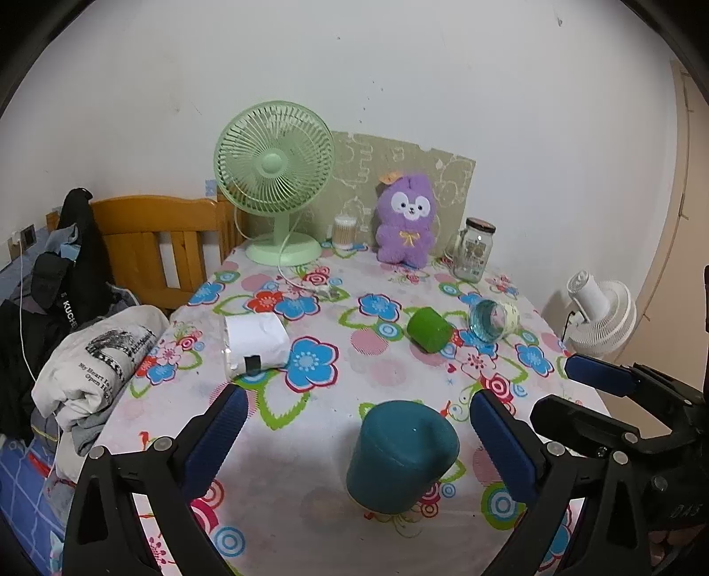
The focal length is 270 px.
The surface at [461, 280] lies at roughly 61.1 centimetres from the camera.
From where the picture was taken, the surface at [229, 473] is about 19.6 centimetres away.
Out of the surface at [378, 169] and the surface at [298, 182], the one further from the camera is the surface at [378, 169].
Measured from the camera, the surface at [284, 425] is 25.3 centimetres away.
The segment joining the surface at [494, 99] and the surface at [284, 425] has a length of 81.3 centimetres.
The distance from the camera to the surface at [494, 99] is 47.7 centimetres.
